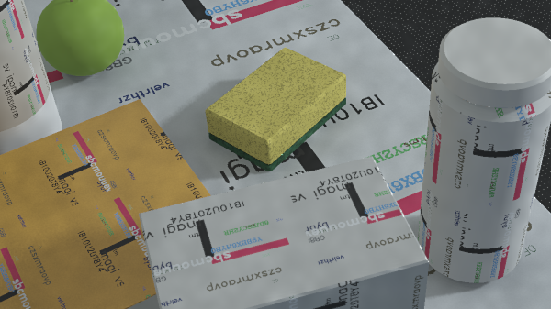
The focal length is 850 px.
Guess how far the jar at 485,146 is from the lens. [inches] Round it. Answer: 16 in
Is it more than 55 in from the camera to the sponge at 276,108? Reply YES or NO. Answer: NO
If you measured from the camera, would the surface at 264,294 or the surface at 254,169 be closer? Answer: the surface at 264,294
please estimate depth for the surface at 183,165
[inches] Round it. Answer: 21 in
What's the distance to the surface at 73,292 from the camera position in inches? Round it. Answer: 19 in
